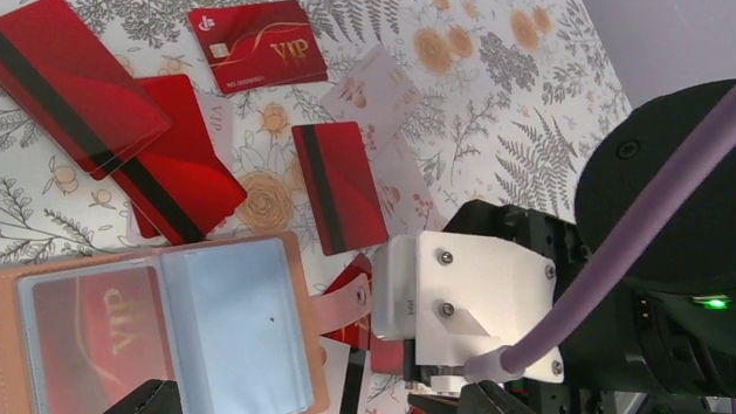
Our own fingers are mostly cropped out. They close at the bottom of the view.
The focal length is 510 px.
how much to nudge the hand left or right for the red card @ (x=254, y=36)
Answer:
Left: 4.3cm
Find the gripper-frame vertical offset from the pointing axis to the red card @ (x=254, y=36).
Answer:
Up: 4.5cm
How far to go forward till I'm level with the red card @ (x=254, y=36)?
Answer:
Approx. 26.9cm
